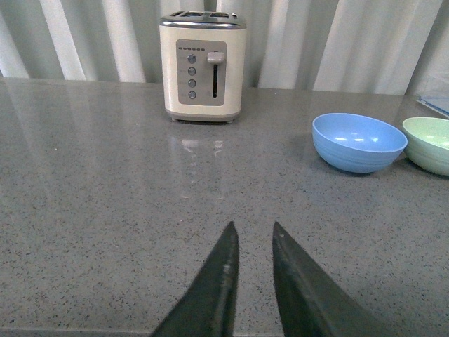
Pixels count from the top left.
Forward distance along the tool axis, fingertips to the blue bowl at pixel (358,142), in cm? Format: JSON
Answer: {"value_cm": 35.2}
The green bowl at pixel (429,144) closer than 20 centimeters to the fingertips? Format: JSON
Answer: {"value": false}
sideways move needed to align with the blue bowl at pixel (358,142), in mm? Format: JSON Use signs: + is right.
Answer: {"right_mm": 217}
